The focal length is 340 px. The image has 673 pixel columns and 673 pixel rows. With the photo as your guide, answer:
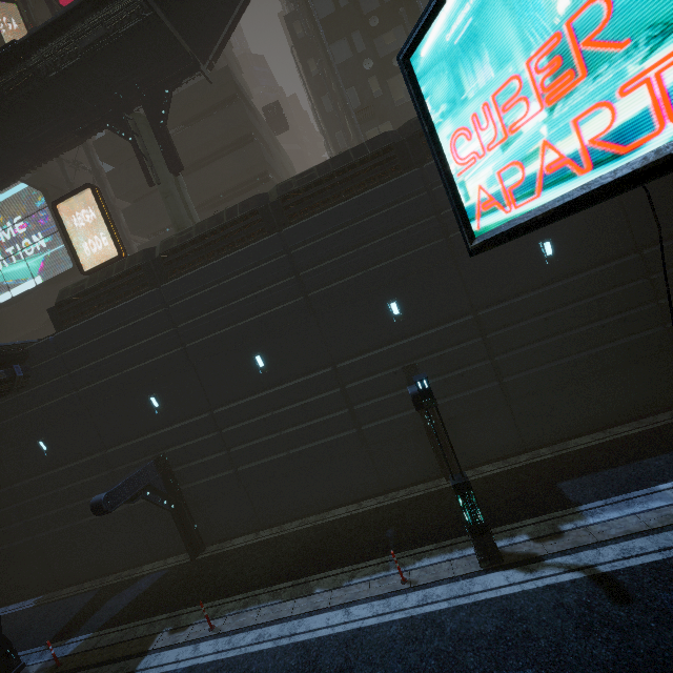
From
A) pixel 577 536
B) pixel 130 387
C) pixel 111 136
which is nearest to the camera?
pixel 577 536

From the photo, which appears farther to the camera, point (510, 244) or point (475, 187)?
point (510, 244)

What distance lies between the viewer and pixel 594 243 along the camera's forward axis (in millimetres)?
12375

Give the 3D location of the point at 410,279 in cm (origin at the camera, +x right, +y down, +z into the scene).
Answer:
(296, -229, 1342)

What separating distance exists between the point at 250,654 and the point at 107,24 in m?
24.4

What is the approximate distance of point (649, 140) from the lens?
1426 mm

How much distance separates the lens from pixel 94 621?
13.6m

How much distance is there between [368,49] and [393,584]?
28153 millimetres

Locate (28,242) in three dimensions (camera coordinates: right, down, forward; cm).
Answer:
(-2479, -759, 2712)

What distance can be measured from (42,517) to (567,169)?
954 inches

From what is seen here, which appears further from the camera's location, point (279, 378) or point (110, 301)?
point (110, 301)

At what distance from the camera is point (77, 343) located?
1565 centimetres

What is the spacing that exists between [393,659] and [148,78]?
25.5 m

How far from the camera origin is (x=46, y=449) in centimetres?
1670

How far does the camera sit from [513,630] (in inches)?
290

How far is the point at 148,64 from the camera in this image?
17047 millimetres

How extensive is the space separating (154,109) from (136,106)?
110 inches

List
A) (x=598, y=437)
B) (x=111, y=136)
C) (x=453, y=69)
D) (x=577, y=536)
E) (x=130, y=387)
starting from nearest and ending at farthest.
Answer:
(x=453, y=69) < (x=577, y=536) < (x=598, y=437) < (x=130, y=387) < (x=111, y=136)

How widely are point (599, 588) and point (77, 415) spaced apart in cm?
2046

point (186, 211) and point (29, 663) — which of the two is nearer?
point (29, 663)

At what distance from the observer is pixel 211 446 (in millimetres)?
15211

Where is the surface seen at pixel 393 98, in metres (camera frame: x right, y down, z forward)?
(3.95, -16.41, 23.19)

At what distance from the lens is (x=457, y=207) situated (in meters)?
2.40
